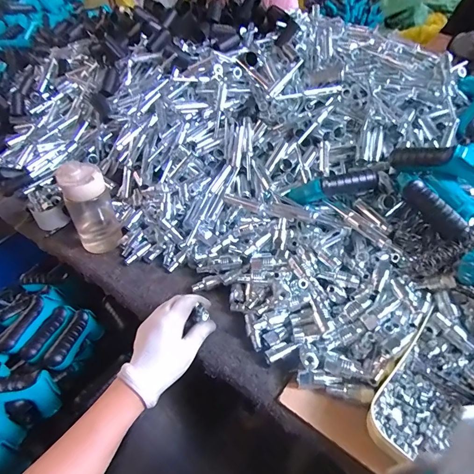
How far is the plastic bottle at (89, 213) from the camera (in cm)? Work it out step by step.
Opposite edges: (73, 161), (108, 252)
True size: about 17.2 cm
Apparent size = sqrt((108 - 73)^2 + (252 - 161)^2) = 97 px
Focal length: about 340 px
Depth = focal length * true size / apparent size = 340 * 17.2 / 97 = 60.3 cm
